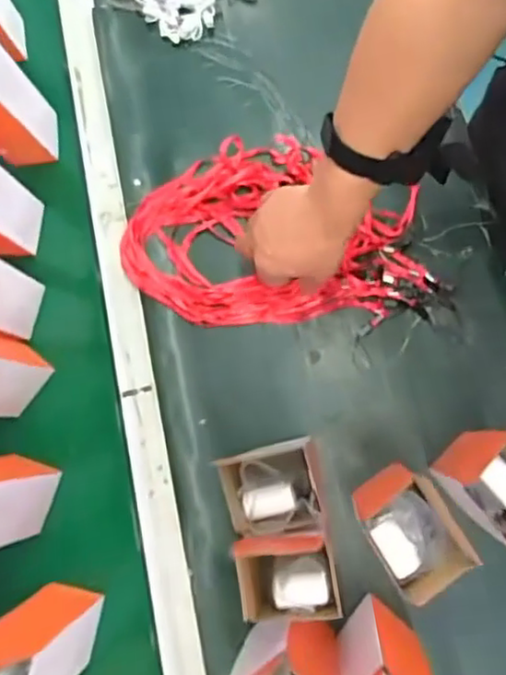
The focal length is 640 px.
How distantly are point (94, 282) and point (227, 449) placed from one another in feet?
0.92

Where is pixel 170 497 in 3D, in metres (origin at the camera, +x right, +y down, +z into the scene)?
(-0.084, 0.160, 0.690)

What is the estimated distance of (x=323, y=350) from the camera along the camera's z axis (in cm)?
70.2

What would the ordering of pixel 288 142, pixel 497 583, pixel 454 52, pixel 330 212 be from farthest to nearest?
pixel 288 142 → pixel 497 583 → pixel 330 212 → pixel 454 52

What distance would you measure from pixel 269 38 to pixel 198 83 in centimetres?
10.7

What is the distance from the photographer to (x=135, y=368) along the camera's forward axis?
2.346ft

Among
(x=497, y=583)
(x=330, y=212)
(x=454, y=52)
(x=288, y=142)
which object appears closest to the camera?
(x=454, y=52)

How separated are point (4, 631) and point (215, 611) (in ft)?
0.62

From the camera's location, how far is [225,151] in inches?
28.24

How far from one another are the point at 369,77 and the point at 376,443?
386 millimetres

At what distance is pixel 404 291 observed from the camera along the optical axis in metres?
0.68

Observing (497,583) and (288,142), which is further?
(288,142)

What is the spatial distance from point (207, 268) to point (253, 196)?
3.85 inches

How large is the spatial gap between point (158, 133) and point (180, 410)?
0.32 meters

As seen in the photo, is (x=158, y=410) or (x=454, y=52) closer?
(x=454, y=52)

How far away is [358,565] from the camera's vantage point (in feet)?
2.17

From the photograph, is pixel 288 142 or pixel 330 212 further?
pixel 288 142

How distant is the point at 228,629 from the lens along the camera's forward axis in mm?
641

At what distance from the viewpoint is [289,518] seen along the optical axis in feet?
1.67

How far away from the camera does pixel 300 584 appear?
0.50 metres

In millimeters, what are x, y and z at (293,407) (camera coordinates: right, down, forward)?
(44, 71, 694)

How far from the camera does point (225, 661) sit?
643 mm

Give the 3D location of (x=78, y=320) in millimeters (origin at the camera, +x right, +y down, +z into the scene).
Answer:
(-217, -26, 813)
